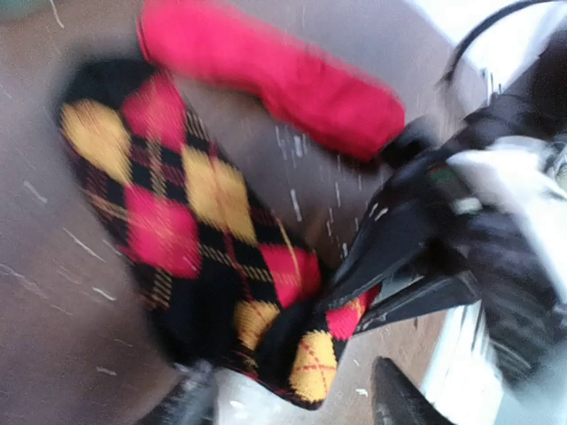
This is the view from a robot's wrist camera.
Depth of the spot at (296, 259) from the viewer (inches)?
6.6 inches.
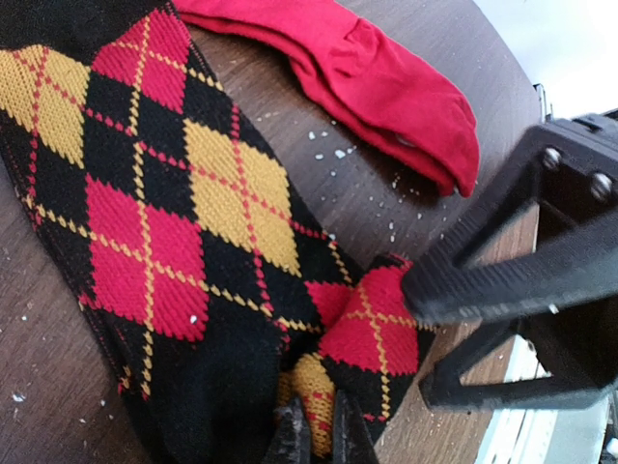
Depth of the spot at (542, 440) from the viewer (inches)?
8.3 inches.
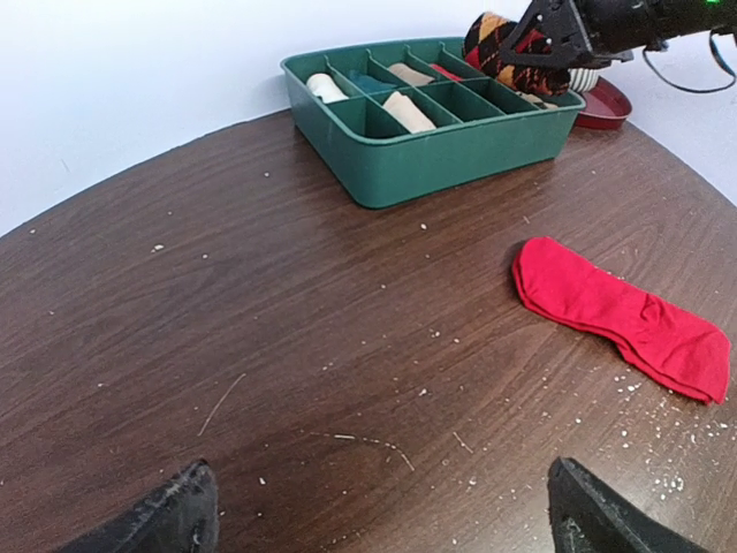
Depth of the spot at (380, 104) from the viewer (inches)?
15.3 inches.
